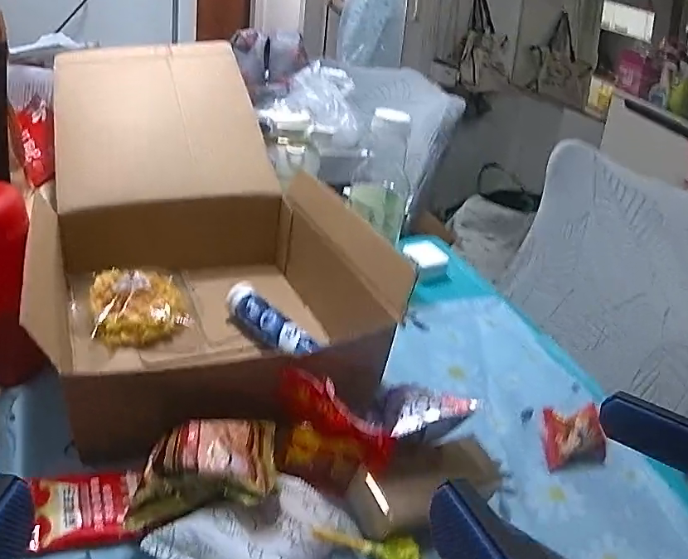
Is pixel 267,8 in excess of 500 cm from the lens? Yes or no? No
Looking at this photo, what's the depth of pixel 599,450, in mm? 383 mm from the camera.
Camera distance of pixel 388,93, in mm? It's 964 mm away.
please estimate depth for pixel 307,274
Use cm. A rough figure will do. Its depth is about 50 cm.
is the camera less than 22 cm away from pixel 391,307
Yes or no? No
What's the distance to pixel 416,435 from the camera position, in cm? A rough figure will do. I'd estimate 30 cm.
